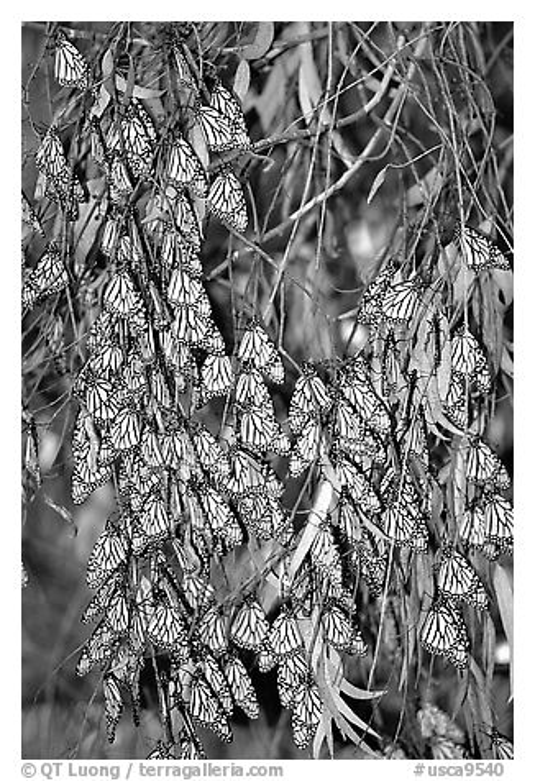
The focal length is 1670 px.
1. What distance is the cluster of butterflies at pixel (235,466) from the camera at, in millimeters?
1276
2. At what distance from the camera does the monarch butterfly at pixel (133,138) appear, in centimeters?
126.9
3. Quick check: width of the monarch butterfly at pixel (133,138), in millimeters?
36
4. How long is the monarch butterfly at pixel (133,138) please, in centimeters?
5.5
